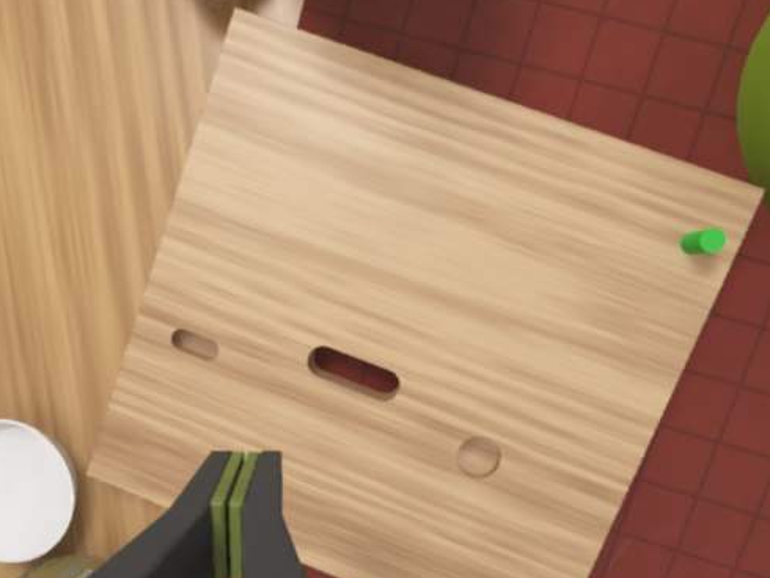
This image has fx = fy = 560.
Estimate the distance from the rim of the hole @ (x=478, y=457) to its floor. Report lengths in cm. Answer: approximately 0.5 cm
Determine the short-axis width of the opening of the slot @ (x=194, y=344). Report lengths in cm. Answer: approximately 0.8 cm
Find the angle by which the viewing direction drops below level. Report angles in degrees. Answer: approximately 88°
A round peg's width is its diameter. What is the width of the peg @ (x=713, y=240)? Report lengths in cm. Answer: approximately 0.7 cm
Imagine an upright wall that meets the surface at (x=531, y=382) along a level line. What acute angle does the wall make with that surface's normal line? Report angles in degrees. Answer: approximately 0°
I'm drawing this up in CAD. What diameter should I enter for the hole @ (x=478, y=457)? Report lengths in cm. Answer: approximately 1.5 cm
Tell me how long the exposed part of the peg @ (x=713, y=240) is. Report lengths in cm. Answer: approximately 1.2 cm
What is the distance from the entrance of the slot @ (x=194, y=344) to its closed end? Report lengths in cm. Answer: approximately 0.8 cm
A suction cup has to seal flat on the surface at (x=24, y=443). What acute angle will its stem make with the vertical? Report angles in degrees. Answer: approximately 0°
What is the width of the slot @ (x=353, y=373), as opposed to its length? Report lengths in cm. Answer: approximately 1.1 cm
